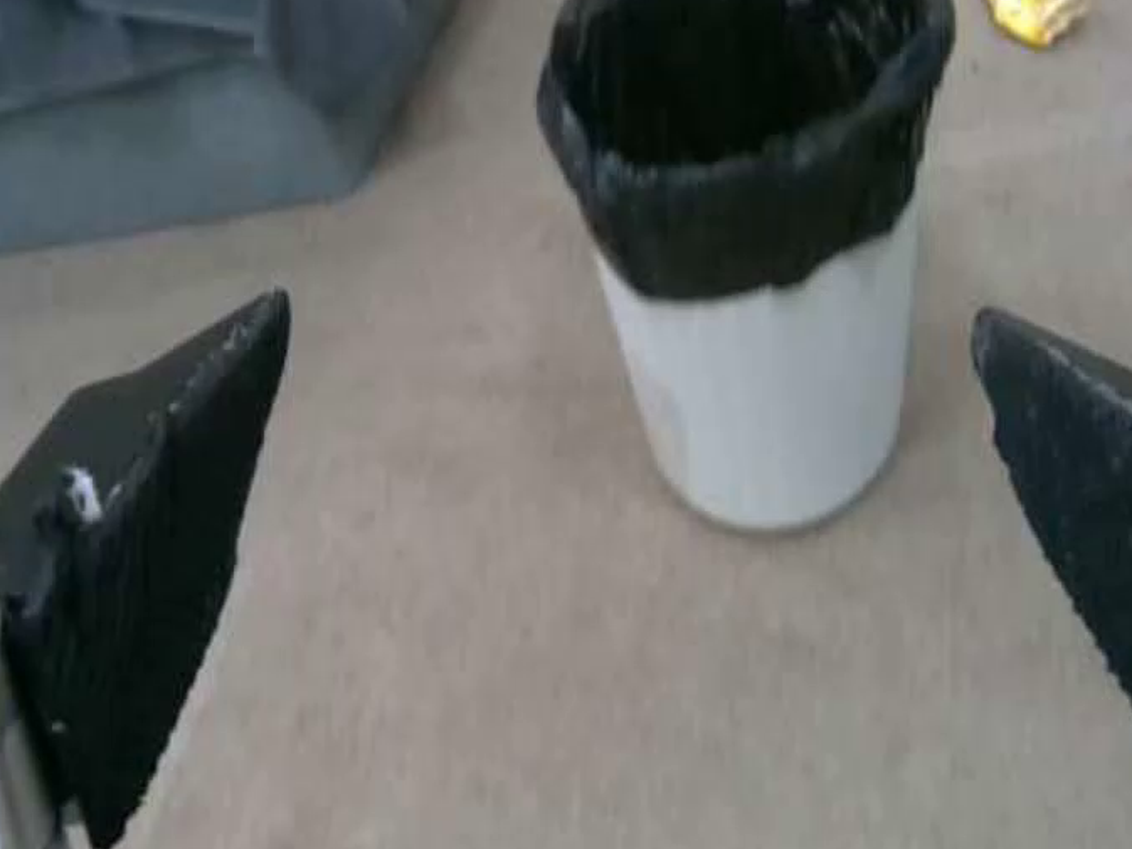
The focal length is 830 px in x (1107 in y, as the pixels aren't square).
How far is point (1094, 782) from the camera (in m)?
0.432
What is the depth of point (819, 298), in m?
0.459
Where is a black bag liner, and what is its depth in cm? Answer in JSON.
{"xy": [740, 81], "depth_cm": 60.6}
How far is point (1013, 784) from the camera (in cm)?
44.1
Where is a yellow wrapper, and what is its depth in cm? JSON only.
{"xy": [1038, 14], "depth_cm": 80.6}
